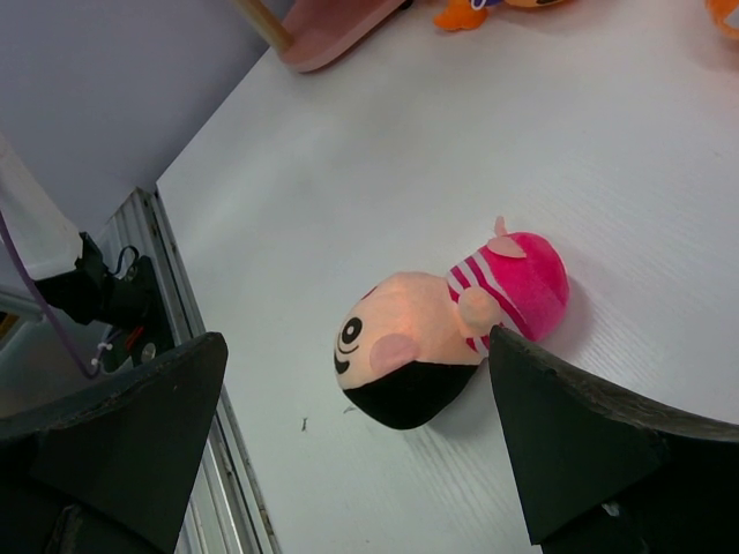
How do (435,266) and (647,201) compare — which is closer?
(647,201)

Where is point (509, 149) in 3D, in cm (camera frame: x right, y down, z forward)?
(12.2, -11.6, 40.4)

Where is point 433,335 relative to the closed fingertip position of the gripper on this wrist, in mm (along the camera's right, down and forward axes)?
(43, 15, 135)

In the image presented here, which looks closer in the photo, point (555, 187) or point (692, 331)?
point (692, 331)

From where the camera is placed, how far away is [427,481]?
336 millimetres

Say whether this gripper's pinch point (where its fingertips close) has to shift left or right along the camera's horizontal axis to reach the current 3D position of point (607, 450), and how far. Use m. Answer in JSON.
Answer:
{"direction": "right", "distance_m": 0.044}

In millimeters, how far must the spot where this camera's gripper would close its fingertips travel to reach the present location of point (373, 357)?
136

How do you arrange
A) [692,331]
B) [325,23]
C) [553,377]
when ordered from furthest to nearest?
[325,23], [692,331], [553,377]

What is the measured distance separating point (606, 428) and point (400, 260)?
1.167 feet

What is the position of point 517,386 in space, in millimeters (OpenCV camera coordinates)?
(38, 27, 118)

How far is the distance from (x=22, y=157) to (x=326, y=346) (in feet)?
2.066

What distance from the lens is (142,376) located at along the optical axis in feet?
0.331

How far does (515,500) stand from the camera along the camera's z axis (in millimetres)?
299

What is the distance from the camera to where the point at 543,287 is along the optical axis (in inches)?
11.01

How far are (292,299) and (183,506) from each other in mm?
377

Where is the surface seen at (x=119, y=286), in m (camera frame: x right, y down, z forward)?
(-0.331, 0.009, 0.594)

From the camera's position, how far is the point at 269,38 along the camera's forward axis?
61.5 cm

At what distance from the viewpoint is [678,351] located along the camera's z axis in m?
0.279

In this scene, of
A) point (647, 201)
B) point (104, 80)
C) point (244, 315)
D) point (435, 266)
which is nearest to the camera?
point (647, 201)

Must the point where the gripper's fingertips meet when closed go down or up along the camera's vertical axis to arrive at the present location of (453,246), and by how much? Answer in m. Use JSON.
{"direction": "up", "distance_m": 0.049}

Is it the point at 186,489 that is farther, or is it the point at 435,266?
the point at 435,266

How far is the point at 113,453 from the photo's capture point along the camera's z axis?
0.276 feet

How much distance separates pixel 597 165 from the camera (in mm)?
353

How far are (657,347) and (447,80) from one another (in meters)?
0.336

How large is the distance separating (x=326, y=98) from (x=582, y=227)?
0.387 metres

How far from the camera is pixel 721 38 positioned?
0.337 metres

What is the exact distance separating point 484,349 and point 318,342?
19.4cm
